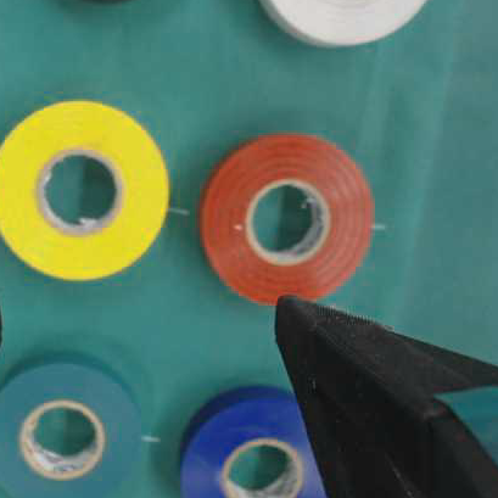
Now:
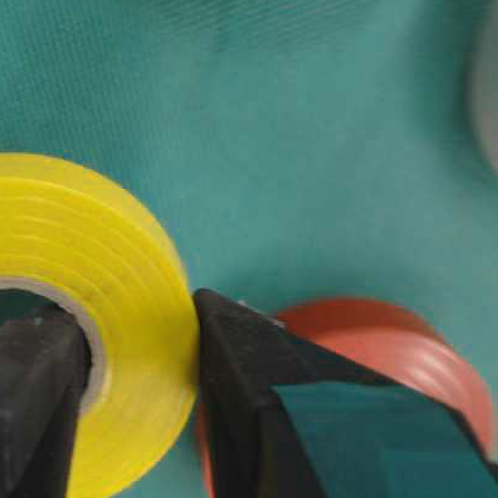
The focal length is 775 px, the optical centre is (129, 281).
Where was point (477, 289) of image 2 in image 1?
[324, 105]
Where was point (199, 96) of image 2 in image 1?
[126, 58]
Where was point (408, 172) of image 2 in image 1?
[251, 56]
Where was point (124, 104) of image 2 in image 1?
[92, 75]
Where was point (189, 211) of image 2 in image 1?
[146, 118]
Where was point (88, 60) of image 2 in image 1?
[67, 61]
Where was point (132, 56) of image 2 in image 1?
[86, 51]
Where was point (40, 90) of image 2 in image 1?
[50, 84]
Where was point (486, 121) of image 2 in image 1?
[270, 11]
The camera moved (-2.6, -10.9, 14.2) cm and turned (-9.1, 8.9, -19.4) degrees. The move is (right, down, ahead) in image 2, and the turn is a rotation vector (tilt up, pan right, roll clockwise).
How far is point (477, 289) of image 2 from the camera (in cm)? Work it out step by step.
Same point in image 1: (324, 105)
Lens distortion: small
Without the rotation = (324, 105) rotated by (9.1, -8.9, 19.4) degrees = (276, 37)
Disparity in y = 37 - 289 = -252 px
Pixels from centre = 37 - 281 = -244 px
Depth = (focal length × move down - pixels from centre × move ahead) / disparity = (775 × (-10.9) - (-244) × 14.2) / (-252) = (-8447.5 - (-3464.8)) / (-252) = -4982.7 / (-252) = 19.8 cm
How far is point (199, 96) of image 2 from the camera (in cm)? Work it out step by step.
Same point in image 1: (126, 58)
Lens distortion: small
Without the rotation = (126, 58) rotated by (9.1, -8.9, 19.4) degrees = (104, -90)
Disparity in y = -90 - 96 = -186 px
Pixels from centre = -90 - 281 = -371 px
Depth = (focal length × move down - pixels from centre × move ahead) / disparity = (775 × (-10.9) - (-371) × 14.2) / (-186) = (-8447.5 - (-5268.2)) / (-186) = -3179.3 / (-186) = 17.1 cm
